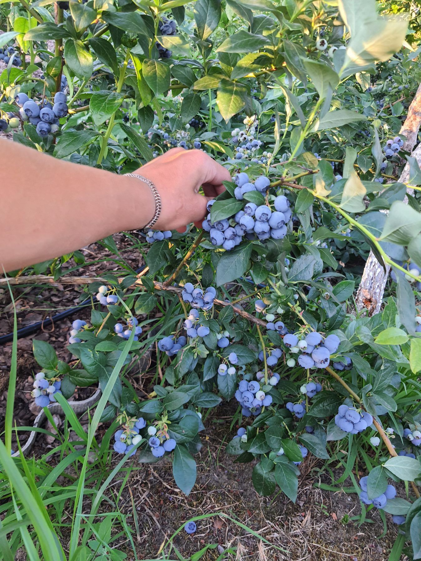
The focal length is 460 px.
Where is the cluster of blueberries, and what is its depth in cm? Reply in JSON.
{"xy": [249, 218], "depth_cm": 48.4}
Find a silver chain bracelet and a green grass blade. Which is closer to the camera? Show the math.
Silver chain bracelet: at (154, 195), depth ≈ 58.1 cm
Green grass blade: at (89, 442), depth ≈ 49.9 cm
Depths: 49.9 < 58.1
Answer: green grass blade
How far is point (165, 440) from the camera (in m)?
0.612
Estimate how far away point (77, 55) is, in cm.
55.2
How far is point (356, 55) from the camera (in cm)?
38.6
